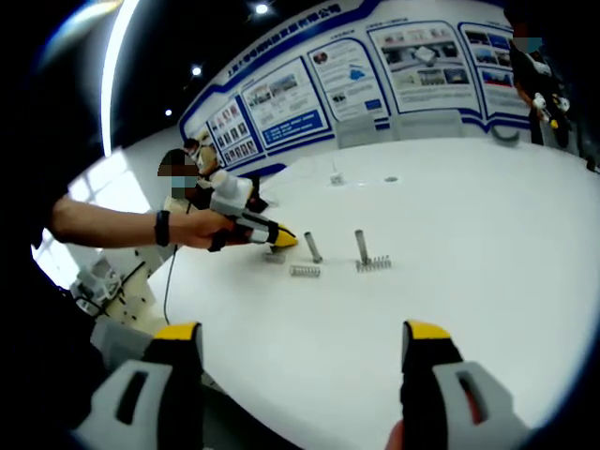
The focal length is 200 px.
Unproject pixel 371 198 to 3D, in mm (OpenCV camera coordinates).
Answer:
(168, -83, 457)

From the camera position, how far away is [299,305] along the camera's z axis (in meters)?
0.27

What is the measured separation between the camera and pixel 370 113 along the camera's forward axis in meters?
1.78

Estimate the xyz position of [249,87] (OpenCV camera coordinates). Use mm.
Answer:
(-767, -2080, 2200)

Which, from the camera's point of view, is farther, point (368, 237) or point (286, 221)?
point (286, 221)

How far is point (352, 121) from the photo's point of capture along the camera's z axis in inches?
70.77

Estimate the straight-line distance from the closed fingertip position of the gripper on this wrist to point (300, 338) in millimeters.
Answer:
118

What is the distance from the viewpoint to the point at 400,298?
8.42 inches

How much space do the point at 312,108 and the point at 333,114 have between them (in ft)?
0.91

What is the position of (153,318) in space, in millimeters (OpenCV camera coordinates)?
(-1708, 982, 1601)

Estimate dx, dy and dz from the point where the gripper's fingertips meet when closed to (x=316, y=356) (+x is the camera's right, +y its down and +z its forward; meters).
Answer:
(0.011, 0.079, 0.066)

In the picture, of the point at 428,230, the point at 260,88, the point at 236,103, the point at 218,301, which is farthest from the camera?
the point at 236,103

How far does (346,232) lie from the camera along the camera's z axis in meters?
0.38

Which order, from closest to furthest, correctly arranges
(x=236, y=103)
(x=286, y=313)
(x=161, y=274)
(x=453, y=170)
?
(x=286, y=313)
(x=453, y=170)
(x=161, y=274)
(x=236, y=103)

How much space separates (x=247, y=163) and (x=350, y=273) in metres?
3.34

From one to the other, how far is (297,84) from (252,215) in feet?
7.69

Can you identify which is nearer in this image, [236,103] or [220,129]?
[236,103]

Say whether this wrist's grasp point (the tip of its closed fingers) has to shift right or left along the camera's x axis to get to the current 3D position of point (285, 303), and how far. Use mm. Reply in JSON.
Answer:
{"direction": "left", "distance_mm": 30}

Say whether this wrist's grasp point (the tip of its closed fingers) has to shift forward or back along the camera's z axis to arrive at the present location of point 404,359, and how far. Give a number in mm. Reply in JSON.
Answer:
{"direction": "back", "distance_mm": 51}

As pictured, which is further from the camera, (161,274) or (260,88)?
(260,88)

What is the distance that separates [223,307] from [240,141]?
3.24 meters

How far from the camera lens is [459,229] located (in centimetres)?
25.7

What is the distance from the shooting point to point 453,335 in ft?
0.47

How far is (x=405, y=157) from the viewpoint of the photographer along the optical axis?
64.3cm

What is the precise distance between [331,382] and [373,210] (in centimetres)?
34.6

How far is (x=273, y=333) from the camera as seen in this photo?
238 millimetres

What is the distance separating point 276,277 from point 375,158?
0.64 meters
